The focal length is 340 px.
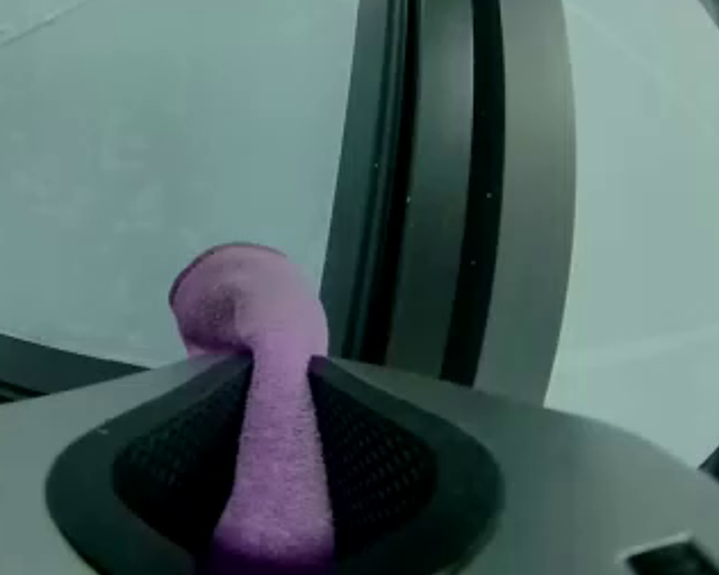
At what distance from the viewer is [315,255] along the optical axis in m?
0.213

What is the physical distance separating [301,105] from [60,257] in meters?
0.179

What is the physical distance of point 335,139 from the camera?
0.682 feet

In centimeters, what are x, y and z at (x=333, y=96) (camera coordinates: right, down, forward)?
(-1.4, -12.5, 20.3)

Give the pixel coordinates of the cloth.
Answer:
[253, 317]

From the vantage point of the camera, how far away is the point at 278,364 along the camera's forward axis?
0.109 metres

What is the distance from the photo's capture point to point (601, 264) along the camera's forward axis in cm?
31.1

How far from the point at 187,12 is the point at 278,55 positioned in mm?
70

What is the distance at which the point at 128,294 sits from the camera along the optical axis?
174 millimetres

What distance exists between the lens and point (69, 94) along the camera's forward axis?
139 mm

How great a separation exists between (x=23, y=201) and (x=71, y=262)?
0.163 ft

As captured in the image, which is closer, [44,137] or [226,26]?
[44,137]

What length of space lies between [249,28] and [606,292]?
389mm

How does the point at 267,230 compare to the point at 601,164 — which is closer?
the point at 267,230

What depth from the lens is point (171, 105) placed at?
16.5cm

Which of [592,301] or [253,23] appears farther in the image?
[592,301]

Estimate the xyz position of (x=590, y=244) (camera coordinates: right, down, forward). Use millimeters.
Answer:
(214, -29, 299)

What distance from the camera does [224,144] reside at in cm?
18.2
